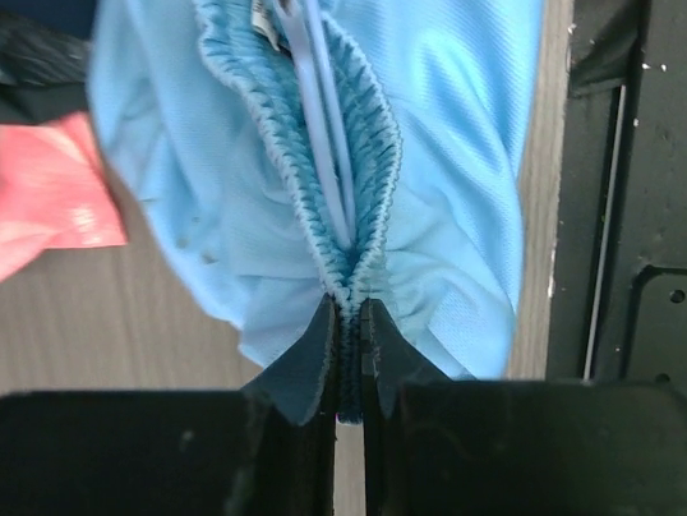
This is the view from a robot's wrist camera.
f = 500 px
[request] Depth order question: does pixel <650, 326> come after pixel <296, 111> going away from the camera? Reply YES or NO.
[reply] YES.
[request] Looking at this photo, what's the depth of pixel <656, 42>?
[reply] 7.6 inches.
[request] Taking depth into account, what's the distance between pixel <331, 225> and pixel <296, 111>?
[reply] 1.6 inches.
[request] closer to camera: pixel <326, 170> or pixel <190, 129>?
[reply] Pixel <326, 170>.
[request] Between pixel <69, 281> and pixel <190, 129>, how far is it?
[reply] 5.8 inches.
